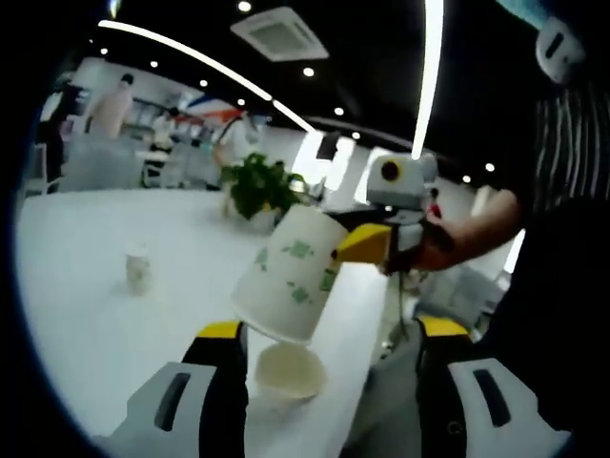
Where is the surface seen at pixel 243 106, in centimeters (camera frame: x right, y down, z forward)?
(-249.7, -385.8, 484.3)

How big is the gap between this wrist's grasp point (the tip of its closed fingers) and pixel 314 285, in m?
0.02

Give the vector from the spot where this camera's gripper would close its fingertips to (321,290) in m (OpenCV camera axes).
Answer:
(-0.001, -0.015, 0.004)

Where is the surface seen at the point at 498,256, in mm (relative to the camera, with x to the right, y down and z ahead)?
(3813, 468, 3280)

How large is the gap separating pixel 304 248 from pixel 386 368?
0.32 m

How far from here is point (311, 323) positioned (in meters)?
0.12

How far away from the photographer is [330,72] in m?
2.68

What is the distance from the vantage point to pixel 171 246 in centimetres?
43.2

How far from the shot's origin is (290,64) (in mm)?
2598

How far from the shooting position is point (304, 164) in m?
5.26

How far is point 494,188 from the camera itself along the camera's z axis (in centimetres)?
373.6

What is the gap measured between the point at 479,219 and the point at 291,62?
12.574 feet

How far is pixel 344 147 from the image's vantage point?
523.1 cm

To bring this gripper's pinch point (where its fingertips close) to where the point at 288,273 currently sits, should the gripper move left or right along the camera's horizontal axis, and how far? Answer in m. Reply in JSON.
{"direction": "left", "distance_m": 0.020}

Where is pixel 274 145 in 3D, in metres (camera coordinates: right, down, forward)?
(-1.551, -2.636, 5.452)

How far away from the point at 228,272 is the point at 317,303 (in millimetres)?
410

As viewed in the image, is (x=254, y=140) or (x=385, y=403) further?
(x=254, y=140)

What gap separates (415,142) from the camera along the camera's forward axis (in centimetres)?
375.8

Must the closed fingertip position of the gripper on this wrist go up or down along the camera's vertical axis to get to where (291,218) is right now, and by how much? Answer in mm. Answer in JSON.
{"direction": "up", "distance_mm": 62}

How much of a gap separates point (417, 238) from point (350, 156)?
5521 mm

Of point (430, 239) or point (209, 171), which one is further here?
point (209, 171)

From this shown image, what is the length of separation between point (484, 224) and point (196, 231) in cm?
75.6

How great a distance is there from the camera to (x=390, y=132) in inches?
168.36

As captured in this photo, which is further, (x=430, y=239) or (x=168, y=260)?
(x=168, y=260)

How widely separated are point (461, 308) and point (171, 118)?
489.4 centimetres

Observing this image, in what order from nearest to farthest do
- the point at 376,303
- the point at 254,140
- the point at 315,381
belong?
the point at 315,381 → the point at 376,303 → the point at 254,140

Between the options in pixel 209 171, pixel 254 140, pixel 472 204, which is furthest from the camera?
pixel 472 204
